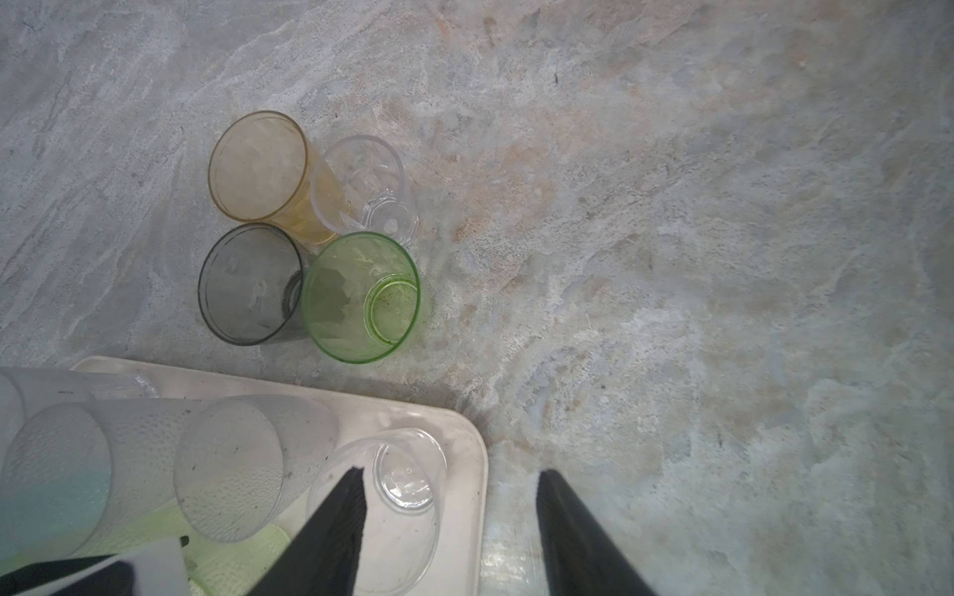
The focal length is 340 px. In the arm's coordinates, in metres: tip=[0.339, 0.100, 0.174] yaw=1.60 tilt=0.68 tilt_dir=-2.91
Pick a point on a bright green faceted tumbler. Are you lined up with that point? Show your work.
Bright green faceted tumbler: at (365, 301)
Going straight down, the gripper lands at: (483, 413)
Gap right in the image ≈ -0.094 m
Gap up in the image ≈ 0.083 m
Image right, in the arm's axes = (cos(yaw), sin(yaw)) = (cos(1.60), sin(1.60)) = (-0.029, 1.000)
Image up, in the arm's axes = (-sin(yaw), cos(yaw)) = (-1.000, -0.029)
Move = gap right × image right + gap up × image up = -0.094 × (-0.029, 1.000) + 0.083 × (-1.000, -0.029) = (-0.080, -0.096) m
New position = tip + move = (0.339, 0.100) + (-0.080, -0.096) = (0.259, 0.004) m
Distance to move = √((-0.080)² + (-0.096)²) = 0.125 m
Lined up (within 0.02 m)? 0.125 ≥ 0.02, so no
